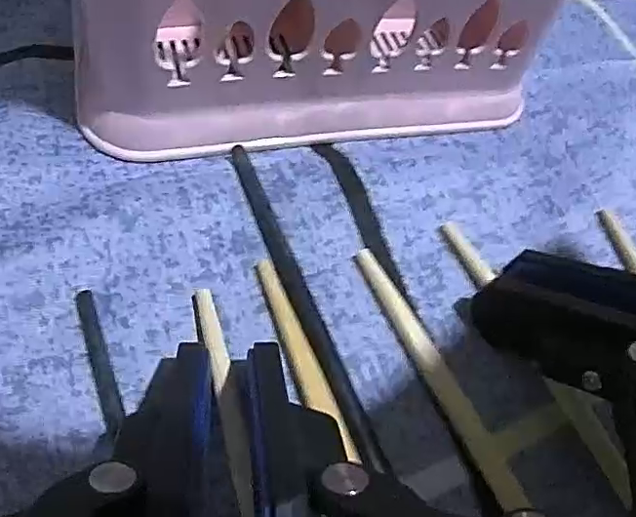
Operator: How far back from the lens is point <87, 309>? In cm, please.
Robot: 12.8 cm
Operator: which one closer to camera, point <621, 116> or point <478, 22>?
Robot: Point <478, 22>
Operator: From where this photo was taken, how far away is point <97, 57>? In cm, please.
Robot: 13.4 cm
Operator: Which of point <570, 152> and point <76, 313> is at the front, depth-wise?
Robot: Point <76, 313>
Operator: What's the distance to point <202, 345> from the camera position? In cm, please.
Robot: 12.0 cm
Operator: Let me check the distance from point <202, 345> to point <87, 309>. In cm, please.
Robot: 3.0 cm
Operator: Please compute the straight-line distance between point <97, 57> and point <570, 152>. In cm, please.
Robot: 15.1 cm
